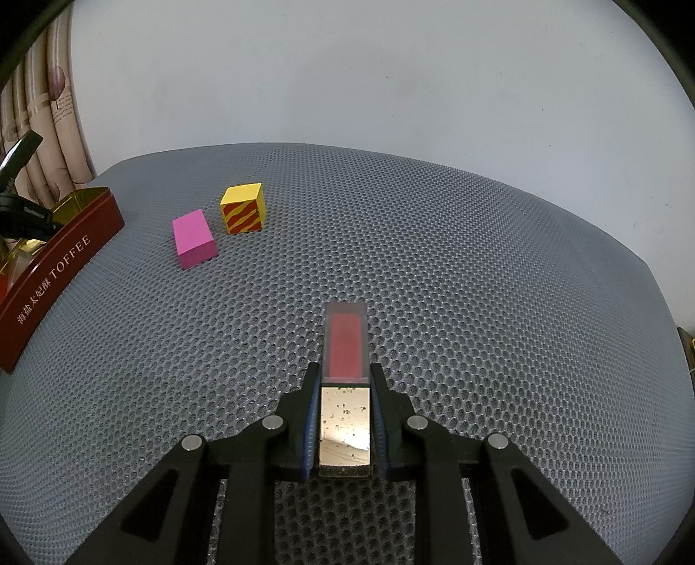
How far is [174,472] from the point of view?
4.9cm

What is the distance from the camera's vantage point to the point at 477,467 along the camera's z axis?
60 mm

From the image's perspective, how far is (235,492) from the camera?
4.6cm

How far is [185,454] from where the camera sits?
0.055 metres
